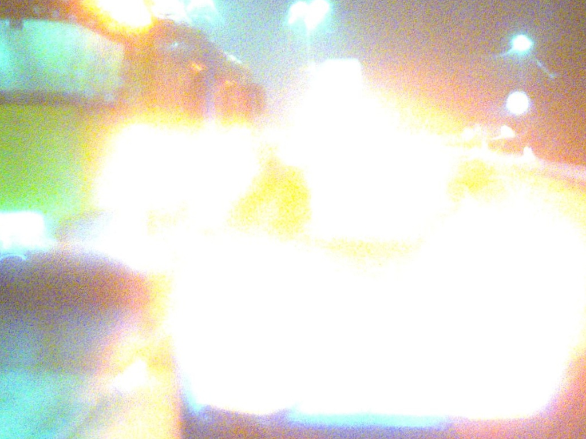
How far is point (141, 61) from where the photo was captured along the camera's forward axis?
18041 mm

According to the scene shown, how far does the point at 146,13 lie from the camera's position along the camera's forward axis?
59.2 ft

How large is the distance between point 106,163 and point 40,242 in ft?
3.07

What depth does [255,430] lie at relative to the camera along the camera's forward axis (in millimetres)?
8188

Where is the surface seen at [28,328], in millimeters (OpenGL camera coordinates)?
(-2433, -1001, -18225)

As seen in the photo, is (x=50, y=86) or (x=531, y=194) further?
(x=50, y=86)

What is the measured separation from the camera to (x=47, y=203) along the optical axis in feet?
59.4

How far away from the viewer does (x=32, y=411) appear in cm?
1813

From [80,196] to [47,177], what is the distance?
1.14 feet

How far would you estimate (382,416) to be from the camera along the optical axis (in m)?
8.16

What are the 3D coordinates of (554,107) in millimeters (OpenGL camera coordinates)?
(10034, 4296, -74990)

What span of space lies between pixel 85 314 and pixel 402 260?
32.4 feet

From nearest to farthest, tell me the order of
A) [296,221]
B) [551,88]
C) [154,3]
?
[296,221], [154,3], [551,88]

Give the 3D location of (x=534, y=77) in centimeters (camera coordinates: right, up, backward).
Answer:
(927, 543, -7500)

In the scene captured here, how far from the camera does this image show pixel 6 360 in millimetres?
18136

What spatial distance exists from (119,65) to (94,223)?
1460 mm

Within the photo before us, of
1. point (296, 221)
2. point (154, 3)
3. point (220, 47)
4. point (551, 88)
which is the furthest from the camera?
point (551, 88)

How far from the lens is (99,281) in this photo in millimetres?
18102

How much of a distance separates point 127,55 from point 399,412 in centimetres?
1030

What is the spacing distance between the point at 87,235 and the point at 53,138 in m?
0.95

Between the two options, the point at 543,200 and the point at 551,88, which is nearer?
the point at 543,200

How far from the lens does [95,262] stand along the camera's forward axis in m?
18.1

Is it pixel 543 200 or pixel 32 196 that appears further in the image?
pixel 32 196
